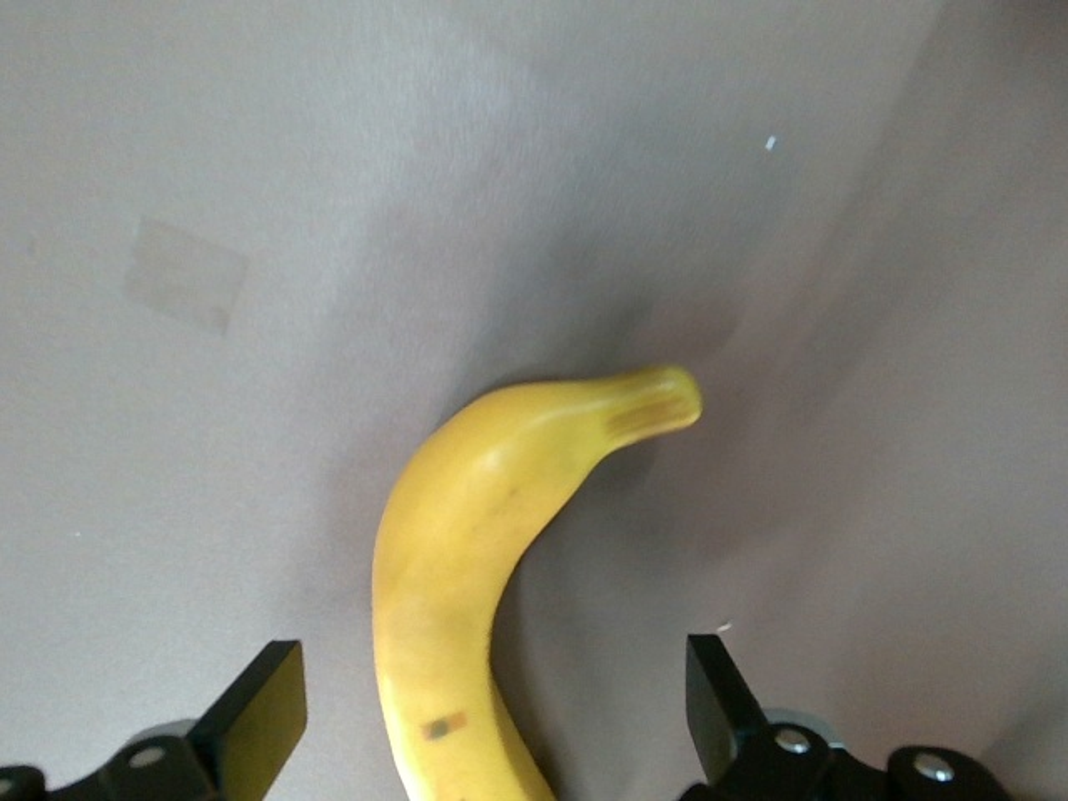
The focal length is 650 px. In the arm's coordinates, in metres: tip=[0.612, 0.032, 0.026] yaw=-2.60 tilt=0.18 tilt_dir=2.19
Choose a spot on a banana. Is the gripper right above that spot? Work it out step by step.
Banana: at (476, 569)
Where the gripper would land: (499, 639)
Offset right in the picture ≈ -0.004 m
Offset up in the picture ≈ 0.024 m
Picture right, in the arm's axes = (cos(yaw), sin(yaw)) = (cos(-2.60), sin(-2.60)) = (-0.857, -0.516)
Picture up, in the arm's axes = (-sin(yaw), cos(yaw)) = (0.516, -0.857)
Move = offset right × picture right + offset up × picture up = -0.004 × (-0.857, -0.516) + 0.024 × (0.516, -0.857) = (0.016, -0.019) m
Goal = tip + move = (0.612, 0.032) + (0.016, -0.019) = (0.628, 0.013) m
Distance to move = √(0.016² + (-0.019)²) = 0.025 m
Lined up (within 0.02 m)? 0.025 ≥ 0.02, so no
